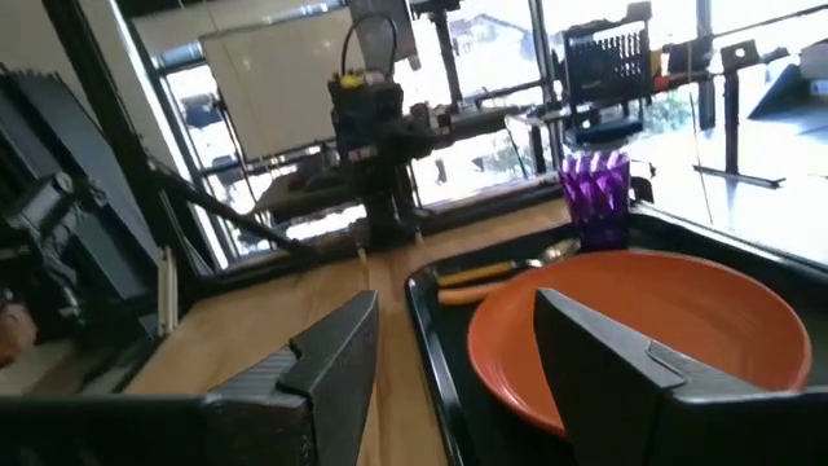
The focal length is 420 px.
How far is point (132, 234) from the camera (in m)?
2.537
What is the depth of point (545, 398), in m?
0.338
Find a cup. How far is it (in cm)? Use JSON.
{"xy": [597, 170], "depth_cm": 55.0}
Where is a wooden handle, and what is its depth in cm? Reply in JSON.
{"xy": [449, 280], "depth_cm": 57.0}
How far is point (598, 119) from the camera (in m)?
3.300
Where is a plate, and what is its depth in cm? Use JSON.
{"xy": [674, 295], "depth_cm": 39.8}
